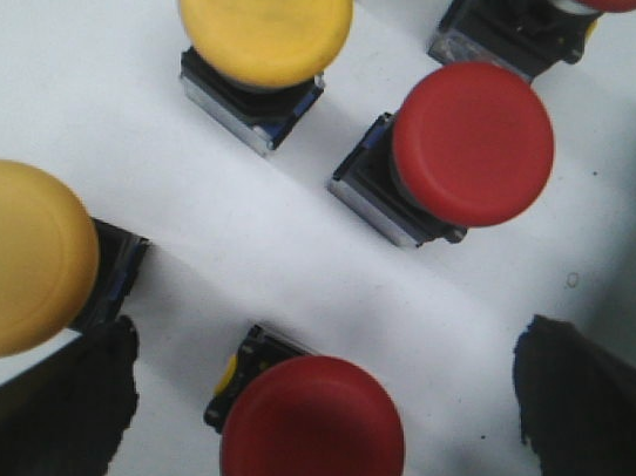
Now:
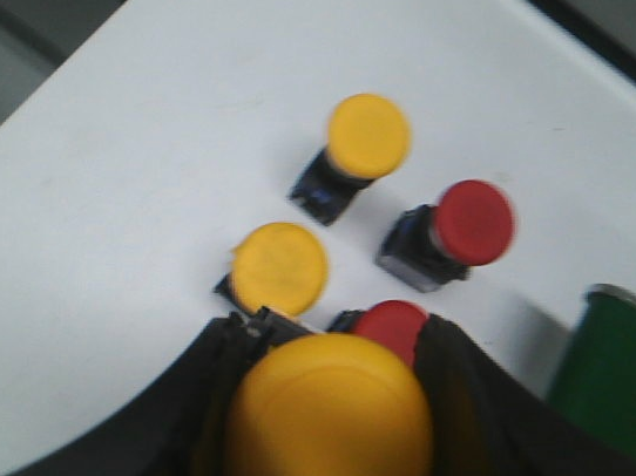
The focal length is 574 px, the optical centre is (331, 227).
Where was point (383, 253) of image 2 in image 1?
[441, 32]
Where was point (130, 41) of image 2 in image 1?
out of view
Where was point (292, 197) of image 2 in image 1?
out of view
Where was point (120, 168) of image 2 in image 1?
out of view
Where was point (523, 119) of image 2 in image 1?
out of view
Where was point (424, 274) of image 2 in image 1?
[509, 59]
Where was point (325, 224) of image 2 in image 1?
out of view
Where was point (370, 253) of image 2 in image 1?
[421, 40]
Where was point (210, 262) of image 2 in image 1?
[179, 43]
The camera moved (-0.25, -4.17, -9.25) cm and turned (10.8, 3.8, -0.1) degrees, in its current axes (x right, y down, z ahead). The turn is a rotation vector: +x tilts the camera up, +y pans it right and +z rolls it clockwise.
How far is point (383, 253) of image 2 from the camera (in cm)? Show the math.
Same point in image 1: (441, 32)
Lens distortion: small
With the camera's turn undone = (441, 32) rotated by (-10.8, -3.8, 0.1) degrees = (398, 148)
Disparity in y = 148 - 253 = -105 px
Pixels from centre = 148 - 227 = -79 px
Depth = (focal length * move down - pixels from centre * move ahead) / disparity = (574 * (-4.17) - (-79) * (-9.25)) / (-105) = (-2393.58 - 730.75) / (-105) = -3124.33 / (-105) = 29.8 cm
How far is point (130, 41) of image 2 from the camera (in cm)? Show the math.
Same point in image 1: out of view, so can't triangulate
Depth ~ 30.7 cm
